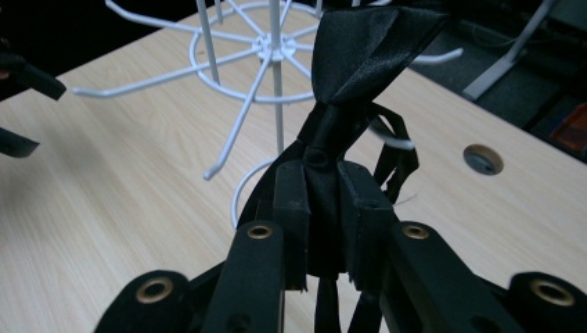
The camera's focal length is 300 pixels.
Between pixel (472, 32) and pixel (269, 261), the one closer to the camera is pixel (269, 261).
Between pixel (489, 63) and pixel (248, 146), the one closer to the camera is pixel (248, 146).
Between pixel (569, 218) and pixel (493, 15), the one closer to the camera is pixel (569, 218).
The distance from the camera to pixel (112, 156) comes out to 39.0 cm.
The estimated distance from pixel (248, 146) to pixel (489, 63) is 152.0 cm.
A string stretched from pixel (569, 218) to pixel (493, 15) would measure 177.0 cm.
Straight-line distance, pixel (112, 156) to pixel (269, 261): 40.3 cm.
